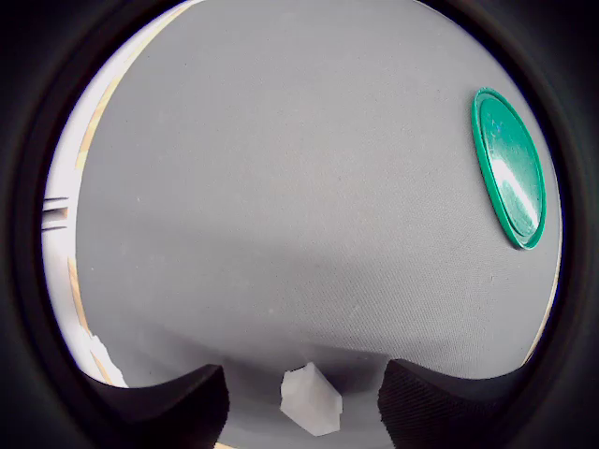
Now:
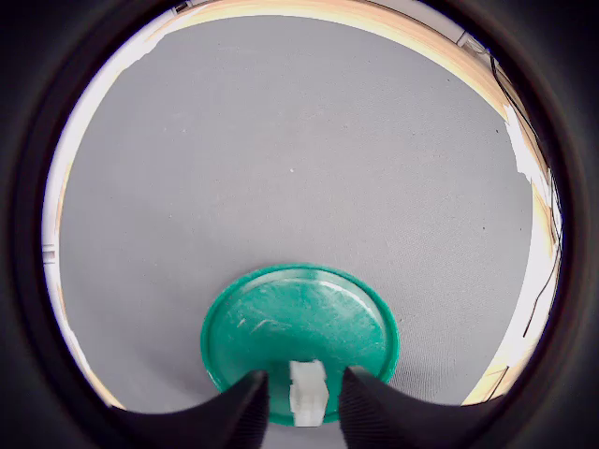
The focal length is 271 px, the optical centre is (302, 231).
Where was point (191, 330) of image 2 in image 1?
[460, 135]
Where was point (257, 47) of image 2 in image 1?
out of view
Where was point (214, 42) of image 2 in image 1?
out of view
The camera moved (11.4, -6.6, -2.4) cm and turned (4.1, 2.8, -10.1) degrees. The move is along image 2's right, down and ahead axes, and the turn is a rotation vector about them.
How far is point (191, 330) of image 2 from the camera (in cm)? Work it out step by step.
In image 1: (460, 135)
Lens distortion: too large to triangulate
Depth by eye ≈ 10.3 cm
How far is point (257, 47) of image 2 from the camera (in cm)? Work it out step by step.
In image 1: out of view, so can't triangulate
Depth by eye ≈ 10.8 cm
